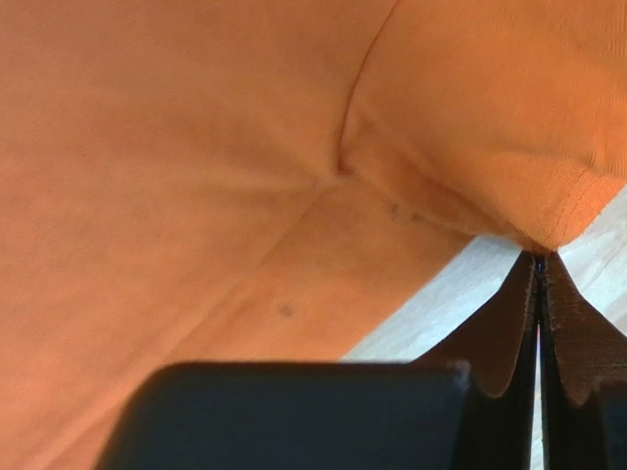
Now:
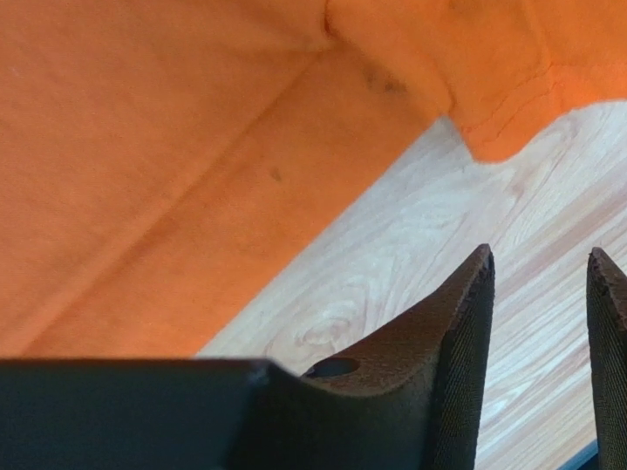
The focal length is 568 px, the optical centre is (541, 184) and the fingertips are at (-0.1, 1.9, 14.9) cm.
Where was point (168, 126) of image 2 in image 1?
[153, 280]
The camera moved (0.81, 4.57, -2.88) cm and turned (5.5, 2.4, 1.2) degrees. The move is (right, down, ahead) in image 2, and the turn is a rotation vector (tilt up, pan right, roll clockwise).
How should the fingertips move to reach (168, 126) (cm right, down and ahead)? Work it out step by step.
In image 1: (153, 280)
Lens distortion: small
With the camera's turn undone = (153, 280) rotated by (-5.5, -2.4, -1.2) degrees = (111, 350)
Disparity in y = 350 − 126 = 224 px
Pixels from centre = 350 − 184 = 166 px
Depth = (focal length × move down − pixels from centre × move ahead) ÷ disparity = (568 × 4.57 − 166 × (-2.88)) ÷ 224 = (2595.76 − (-478.08)) ÷ 224 = 3073.84 ÷ 224 = 13.7 cm
Right of the camera = (x − centre x) × depth ÷ focal length = (168 − 541) × 13.7 ÷ 568 = -9.0 cm
Down from the camera = (y − centre y) × depth ÷ focal length = (126 − 184) × 13.7 ÷ 568 = -1.4 cm
Offset = (right, down, depth) − fingertips = (-9.0, -1.4, 13.7) − (-0.1, 1.9, 14.9) = (-8.9, -3.3, -1.2) cm
Would the fingertips close on that exact spot? no
